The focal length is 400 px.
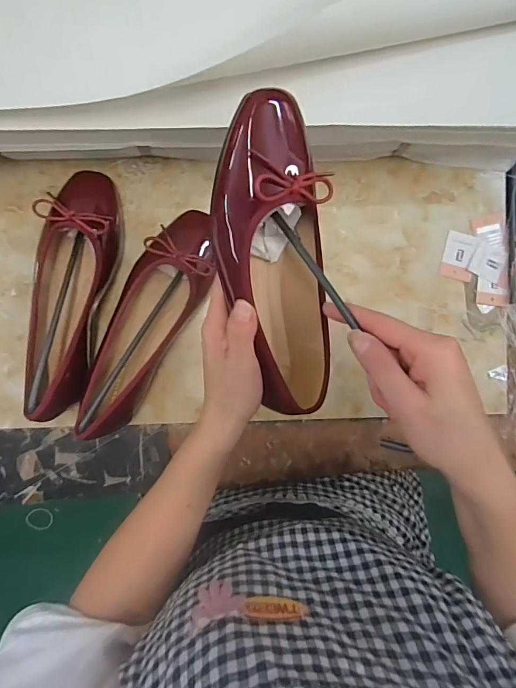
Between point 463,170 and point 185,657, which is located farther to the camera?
point 463,170

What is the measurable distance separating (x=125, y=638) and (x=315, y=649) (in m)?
0.16

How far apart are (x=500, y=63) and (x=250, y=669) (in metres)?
0.54

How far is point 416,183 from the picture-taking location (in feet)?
1.48

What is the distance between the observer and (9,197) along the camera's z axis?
42.0 cm

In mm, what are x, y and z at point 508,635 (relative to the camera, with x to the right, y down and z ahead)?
(187, 217, 296)

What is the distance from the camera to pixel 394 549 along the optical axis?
320 mm

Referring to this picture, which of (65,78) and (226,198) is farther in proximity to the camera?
(65,78)

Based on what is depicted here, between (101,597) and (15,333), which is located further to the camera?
(15,333)

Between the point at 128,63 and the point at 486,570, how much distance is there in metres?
0.57

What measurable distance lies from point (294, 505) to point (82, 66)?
1.638 feet

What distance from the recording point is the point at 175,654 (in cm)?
22.8

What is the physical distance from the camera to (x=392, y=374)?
256mm

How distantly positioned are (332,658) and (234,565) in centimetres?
10.0

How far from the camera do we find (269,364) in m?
0.31

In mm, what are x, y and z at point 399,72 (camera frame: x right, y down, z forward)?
(156, -298, 448)

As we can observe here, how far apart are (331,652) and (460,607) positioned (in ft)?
0.36

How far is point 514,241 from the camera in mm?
455

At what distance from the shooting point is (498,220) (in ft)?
1.50

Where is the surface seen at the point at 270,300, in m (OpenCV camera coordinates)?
(0.011, -0.036, 0.343)

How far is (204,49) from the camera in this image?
17.51 inches

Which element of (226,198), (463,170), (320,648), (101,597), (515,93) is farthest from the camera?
(463,170)

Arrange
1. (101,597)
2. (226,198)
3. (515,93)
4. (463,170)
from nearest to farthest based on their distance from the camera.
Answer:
(226,198) < (101,597) < (515,93) < (463,170)
